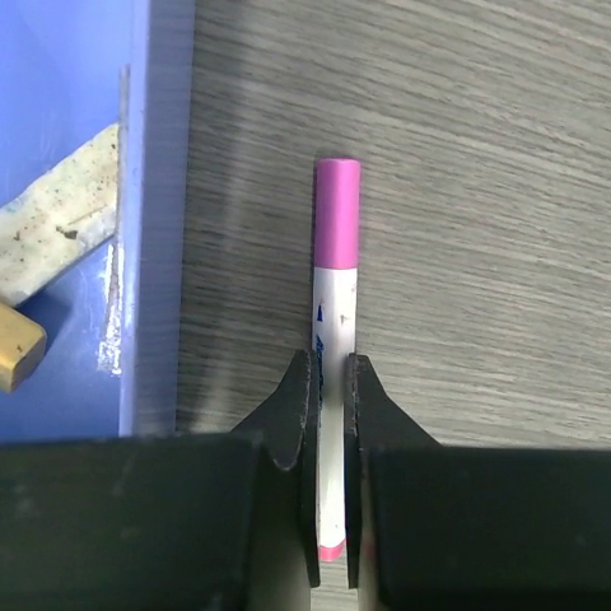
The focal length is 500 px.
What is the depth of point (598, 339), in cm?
16.9
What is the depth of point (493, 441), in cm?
16.9
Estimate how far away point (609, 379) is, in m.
0.172
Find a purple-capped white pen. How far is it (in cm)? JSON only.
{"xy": [336, 177], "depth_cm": 13.6}
